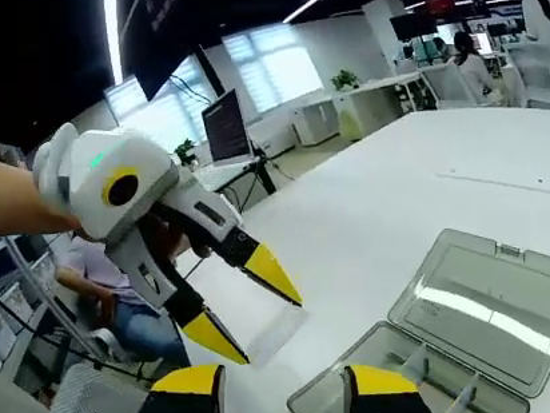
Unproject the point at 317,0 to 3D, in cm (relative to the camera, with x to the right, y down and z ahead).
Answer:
(72.7, -369.3, 398.8)

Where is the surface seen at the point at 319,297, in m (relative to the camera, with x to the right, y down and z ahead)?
(0.062, 0.124, 0.369)

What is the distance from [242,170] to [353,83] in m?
3.787

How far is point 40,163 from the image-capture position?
0.441 feet

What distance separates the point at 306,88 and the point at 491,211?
495.5cm

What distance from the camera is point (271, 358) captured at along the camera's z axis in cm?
30.2

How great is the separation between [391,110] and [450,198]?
3.968 metres

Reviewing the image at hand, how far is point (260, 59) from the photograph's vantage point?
441.6 centimetres

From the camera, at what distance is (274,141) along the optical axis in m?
4.646

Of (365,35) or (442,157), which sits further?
(365,35)

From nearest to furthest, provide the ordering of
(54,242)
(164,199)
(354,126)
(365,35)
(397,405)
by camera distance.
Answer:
(397,405)
(164,199)
(54,242)
(354,126)
(365,35)

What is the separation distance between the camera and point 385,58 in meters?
5.142

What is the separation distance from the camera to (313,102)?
14.565 feet

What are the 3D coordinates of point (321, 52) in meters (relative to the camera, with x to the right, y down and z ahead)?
(0.855, -2.936, 4.733)

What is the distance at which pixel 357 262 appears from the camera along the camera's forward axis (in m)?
0.401

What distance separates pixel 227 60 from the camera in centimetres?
421.5

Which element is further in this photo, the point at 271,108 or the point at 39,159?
the point at 271,108

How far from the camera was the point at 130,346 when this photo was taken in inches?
38.84

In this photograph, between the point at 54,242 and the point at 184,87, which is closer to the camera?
the point at 54,242

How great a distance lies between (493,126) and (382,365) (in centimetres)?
80.6

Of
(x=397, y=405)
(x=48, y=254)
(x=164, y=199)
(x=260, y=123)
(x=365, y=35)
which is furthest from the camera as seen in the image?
(x=365, y=35)

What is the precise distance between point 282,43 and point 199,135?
89.67 inches

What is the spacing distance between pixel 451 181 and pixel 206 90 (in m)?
4.309
